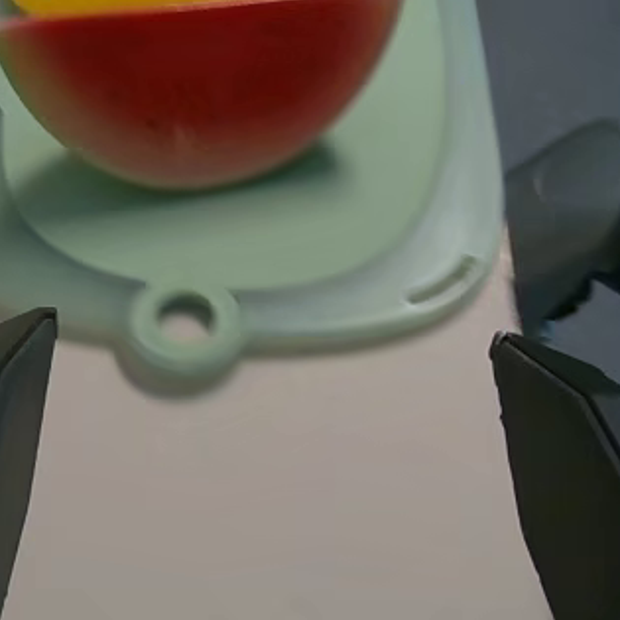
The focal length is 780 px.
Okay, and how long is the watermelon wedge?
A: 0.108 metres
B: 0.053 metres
A

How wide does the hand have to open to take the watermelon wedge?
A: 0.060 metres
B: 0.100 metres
A

